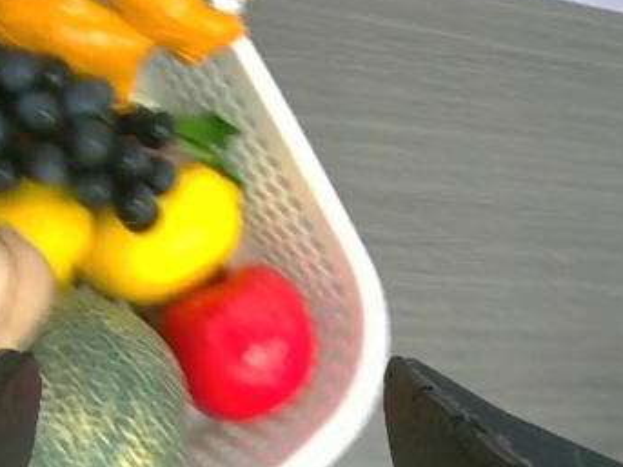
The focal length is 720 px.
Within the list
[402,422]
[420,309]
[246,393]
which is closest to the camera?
[402,422]

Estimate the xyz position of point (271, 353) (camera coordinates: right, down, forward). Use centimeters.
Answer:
(-1.9, 5.6, 33.0)

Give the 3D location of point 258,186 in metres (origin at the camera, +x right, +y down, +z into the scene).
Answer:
(-0.028, -0.024, 0.372)

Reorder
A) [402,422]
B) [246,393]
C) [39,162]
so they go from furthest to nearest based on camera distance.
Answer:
[246,393] → [39,162] → [402,422]

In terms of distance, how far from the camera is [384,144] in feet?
1.515

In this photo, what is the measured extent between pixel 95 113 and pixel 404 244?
23.7cm

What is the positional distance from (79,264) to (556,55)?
0.376 m

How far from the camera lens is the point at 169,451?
276 mm

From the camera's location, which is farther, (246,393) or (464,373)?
(464,373)

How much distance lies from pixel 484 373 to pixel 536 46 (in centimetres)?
23.0

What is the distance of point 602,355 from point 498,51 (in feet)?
0.714

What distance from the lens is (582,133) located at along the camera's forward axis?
527 mm

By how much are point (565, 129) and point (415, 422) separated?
436 mm

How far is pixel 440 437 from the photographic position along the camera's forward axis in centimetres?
11.4

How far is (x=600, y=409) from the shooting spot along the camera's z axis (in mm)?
498

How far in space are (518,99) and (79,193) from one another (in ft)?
1.103

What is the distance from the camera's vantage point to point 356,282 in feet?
1.128

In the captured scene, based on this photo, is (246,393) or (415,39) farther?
(415,39)

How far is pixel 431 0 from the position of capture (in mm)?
493

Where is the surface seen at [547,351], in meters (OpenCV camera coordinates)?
(0.155, 0.079, 0.488)

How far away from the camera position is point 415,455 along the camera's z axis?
127 mm

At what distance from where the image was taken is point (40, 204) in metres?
0.282

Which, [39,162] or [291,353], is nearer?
[39,162]
